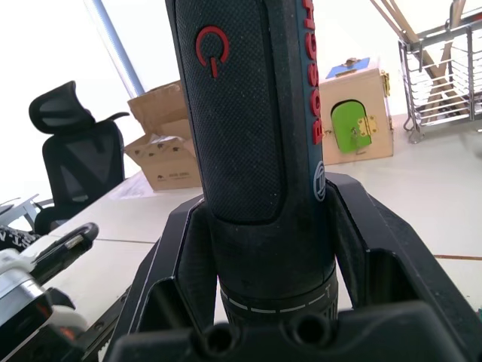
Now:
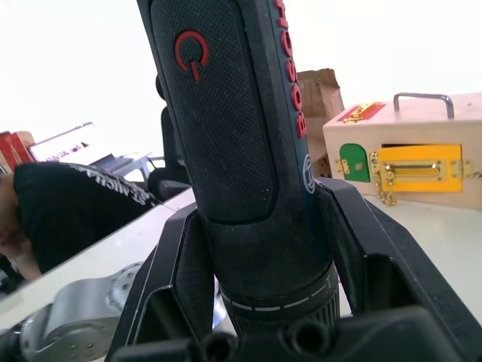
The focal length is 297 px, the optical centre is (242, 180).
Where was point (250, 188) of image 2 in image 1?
moved
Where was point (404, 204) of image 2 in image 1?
hidden
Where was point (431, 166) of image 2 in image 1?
hidden
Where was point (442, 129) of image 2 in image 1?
hidden
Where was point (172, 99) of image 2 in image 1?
on the gripper
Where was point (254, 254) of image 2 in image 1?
on the gripper
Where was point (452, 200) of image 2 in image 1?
hidden
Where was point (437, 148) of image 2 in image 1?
hidden
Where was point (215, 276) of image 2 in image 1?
on the gripper
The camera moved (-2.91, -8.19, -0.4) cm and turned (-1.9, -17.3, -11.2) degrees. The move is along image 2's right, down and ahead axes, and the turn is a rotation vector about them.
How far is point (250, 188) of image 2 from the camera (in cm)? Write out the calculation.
In image 1: it moved, so can't triangulate
Estimated depth ≈ 7.3 cm
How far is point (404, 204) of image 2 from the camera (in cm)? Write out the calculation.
In image 1: hidden, so can't triangulate
Estimated depth ≈ 48.8 cm
